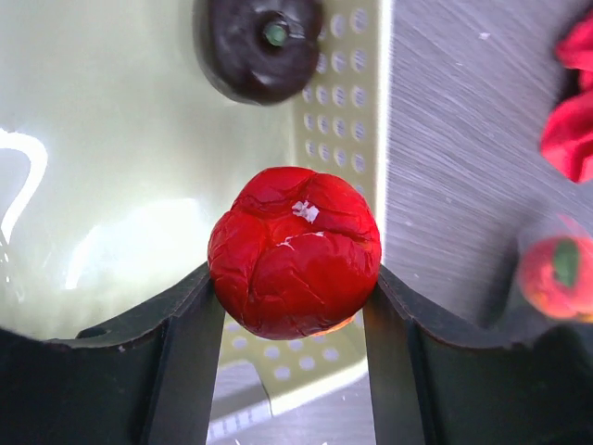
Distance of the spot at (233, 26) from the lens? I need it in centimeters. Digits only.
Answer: 14.2
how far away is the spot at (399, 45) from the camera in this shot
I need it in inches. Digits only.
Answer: 9.3
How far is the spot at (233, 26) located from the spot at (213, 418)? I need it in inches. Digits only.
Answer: 6.8
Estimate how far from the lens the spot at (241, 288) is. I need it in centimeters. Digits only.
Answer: 10.9
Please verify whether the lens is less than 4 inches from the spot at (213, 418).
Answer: no
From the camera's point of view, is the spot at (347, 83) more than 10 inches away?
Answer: no
